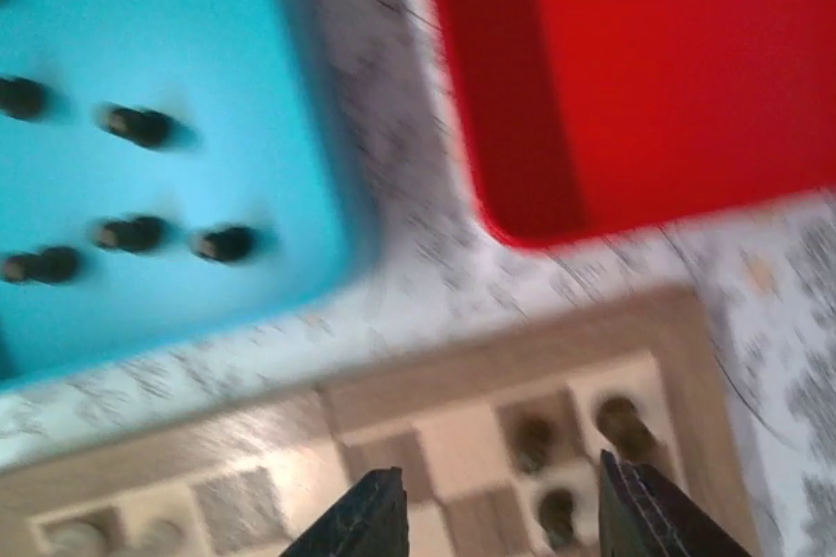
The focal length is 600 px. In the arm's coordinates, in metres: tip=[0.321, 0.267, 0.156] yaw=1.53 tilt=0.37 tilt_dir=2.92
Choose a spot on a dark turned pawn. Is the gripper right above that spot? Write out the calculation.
Dark turned pawn: pixel (615, 420)
Going straight down, the gripper lands at: (496, 353)
Offset right in the picture ~ 0.041 m
Offset up in the picture ~ -0.020 m
Picture right, in the arm's axes = (cos(yaw), sin(yaw)) = (cos(1.53), sin(1.53)) = (0.041, 0.999)
Picture up, in the arm's axes = (-sin(yaw), cos(yaw)) = (-0.999, 0.041)
Move = offset right * picture right + offset up * picture up = 0.041 * (0.041, 0.999) + (-0.020) * (-0.999, 0.041) = (0.022, 0.040) m
Goal = tip + move = (0.321, 0.267) + (0.022, 0.040) = (0.343, 0.307) m
Length of the move = sqrt(0.022**2 + 0.040**2) = 0.046 m
Lined up (within 0.02 m)? 0.046 >= 0.02, so no
